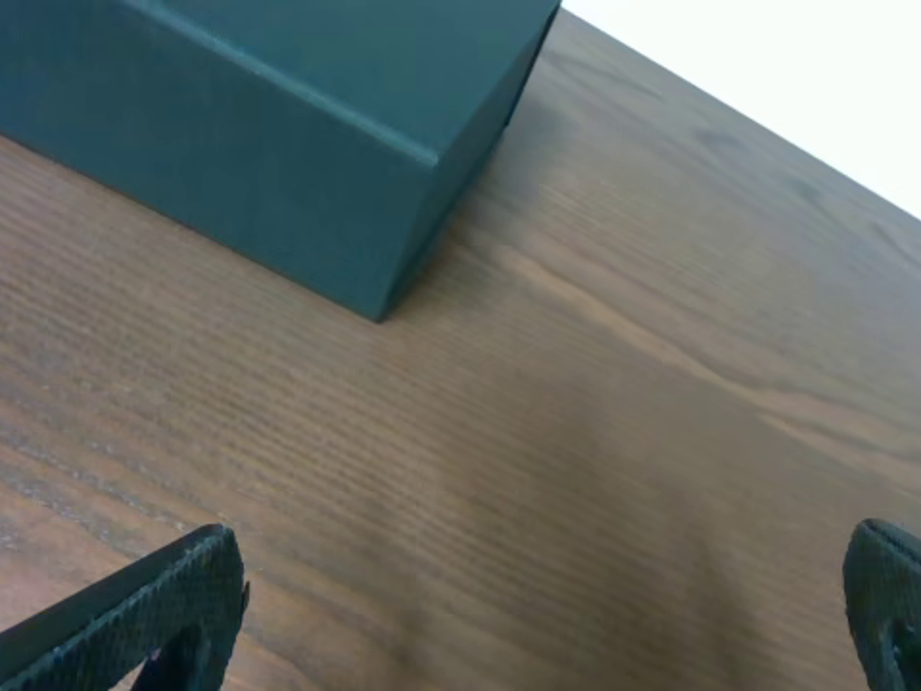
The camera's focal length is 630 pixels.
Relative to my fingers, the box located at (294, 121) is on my left.
